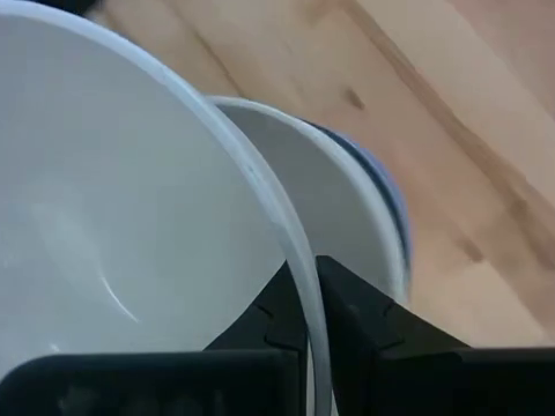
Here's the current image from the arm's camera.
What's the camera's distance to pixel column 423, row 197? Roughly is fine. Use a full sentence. Pixel column 423, row 197 appears at a camera distance of 29 cm.
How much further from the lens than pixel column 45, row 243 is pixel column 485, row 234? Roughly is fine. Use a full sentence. Relative to the camera, pixel column 485, row 234 is deeper than pixel column 45, row 243 by 13 cm.
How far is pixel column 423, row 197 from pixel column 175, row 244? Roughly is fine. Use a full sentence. The distance separating pixel column 423, row 197 and pixel column 175, row 244 is roughly 21 cm.
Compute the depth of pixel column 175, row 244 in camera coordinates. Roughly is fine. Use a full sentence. Pixel column 175, row 244 lies at roughly 13 cm from the camera.
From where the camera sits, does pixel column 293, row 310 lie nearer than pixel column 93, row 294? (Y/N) Y.
